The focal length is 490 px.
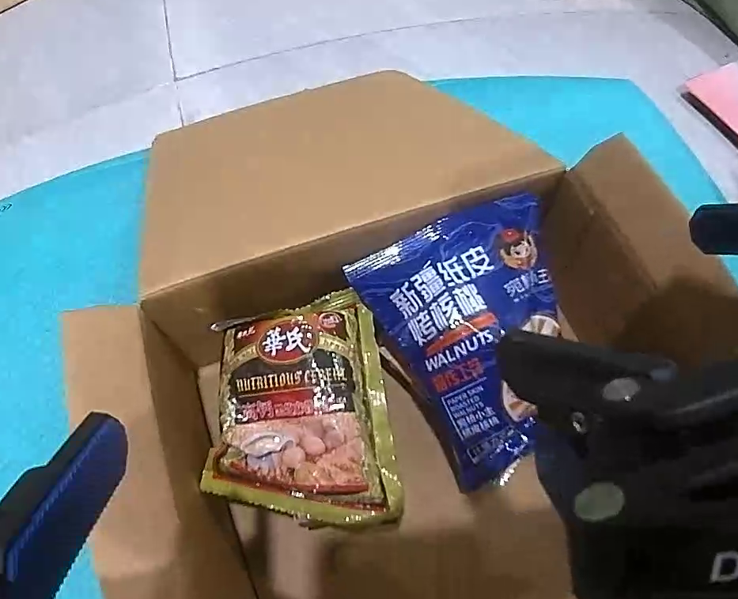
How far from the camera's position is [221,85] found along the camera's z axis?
16.55 inches

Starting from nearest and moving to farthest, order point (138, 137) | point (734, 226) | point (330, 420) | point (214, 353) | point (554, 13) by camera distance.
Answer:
point (734, 226), point (330, 420), point (214, 353), point (138, 137), point (554, 13)

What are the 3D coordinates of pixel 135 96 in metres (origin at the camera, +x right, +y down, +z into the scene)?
(-0.232, -0.202, 0.416)

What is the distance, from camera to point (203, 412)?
25.8 cm

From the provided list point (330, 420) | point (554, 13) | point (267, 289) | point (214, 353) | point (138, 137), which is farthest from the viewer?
point (554, 13)

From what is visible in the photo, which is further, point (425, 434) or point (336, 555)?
point (425, 434)

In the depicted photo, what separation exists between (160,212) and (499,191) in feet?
0.607

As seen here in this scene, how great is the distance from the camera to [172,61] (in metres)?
0.448

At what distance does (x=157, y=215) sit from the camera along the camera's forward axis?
0.251 m

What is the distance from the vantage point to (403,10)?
497mm

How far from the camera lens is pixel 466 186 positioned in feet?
0.771

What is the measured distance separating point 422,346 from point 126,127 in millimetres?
353

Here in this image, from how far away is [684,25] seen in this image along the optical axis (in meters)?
0.550

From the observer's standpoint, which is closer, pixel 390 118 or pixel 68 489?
pixel 68 489

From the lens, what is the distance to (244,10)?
49.9 centimetres

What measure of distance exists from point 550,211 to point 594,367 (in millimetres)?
206

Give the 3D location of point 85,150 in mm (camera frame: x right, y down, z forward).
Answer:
(-261, -136, 379)

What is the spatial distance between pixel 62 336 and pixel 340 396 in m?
0.118

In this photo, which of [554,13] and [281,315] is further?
[554,13]

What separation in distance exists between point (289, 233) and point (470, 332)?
93mm

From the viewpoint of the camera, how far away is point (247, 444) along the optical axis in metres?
0.197

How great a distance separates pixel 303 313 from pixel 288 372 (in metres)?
0.027

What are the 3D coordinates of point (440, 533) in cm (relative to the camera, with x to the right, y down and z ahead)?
(3.8, 12.1, 23.0)
